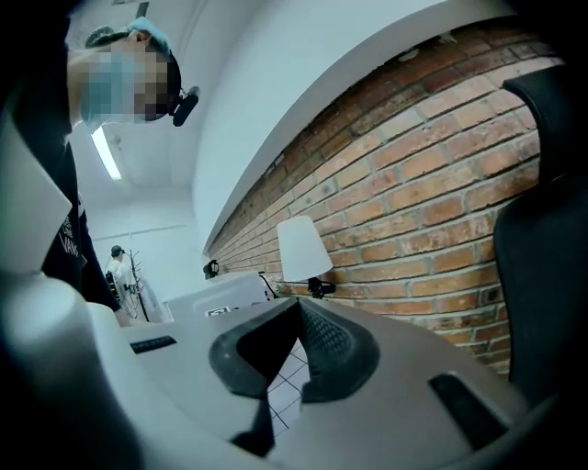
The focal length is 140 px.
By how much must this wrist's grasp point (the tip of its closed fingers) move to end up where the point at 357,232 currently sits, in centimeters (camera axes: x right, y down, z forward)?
(18.6, -4.8, 28.4)

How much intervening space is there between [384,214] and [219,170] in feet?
3.35

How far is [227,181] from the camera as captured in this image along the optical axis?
2.426 ft

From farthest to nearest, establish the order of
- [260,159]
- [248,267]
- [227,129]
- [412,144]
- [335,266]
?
[248,267] > [227,129] > [260,159] > [335,266] > [412,144]

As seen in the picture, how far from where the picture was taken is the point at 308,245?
0.38 meters

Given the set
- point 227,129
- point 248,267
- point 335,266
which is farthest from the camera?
point 248,267

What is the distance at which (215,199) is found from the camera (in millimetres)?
1005

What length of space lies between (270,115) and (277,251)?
58.7cm

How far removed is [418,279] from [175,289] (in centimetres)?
334.9

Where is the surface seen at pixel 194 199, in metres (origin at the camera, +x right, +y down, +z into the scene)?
(-2.042, -0.622, 2.361)

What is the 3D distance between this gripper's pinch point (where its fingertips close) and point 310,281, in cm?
35.0

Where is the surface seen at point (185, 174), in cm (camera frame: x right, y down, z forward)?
(-232.1, -116.4, 230.7)

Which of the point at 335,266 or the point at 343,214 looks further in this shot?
the point at 335,266

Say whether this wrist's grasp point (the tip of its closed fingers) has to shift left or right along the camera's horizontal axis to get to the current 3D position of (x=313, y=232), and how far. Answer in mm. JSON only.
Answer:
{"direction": "right", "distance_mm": 55}

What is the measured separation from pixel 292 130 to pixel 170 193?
3453mm

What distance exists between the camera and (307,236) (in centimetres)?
38.9

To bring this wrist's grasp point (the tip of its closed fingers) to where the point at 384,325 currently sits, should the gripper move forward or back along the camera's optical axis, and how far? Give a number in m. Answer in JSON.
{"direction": "back", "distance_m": 0.046}

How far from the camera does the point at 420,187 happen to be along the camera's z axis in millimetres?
253

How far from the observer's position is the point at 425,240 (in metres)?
0.26

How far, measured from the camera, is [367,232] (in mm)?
368

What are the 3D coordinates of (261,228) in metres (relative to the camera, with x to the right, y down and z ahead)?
(-0.209, -0.017, 0.796)

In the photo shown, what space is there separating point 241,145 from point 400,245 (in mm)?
726

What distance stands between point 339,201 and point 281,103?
0.36 meters

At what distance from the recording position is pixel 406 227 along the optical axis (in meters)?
0.29

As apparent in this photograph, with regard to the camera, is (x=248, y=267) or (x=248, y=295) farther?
(x=248, y=267)

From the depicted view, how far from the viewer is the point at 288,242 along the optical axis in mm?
395

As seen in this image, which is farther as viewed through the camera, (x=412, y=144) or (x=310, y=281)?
(x=310, y=281)
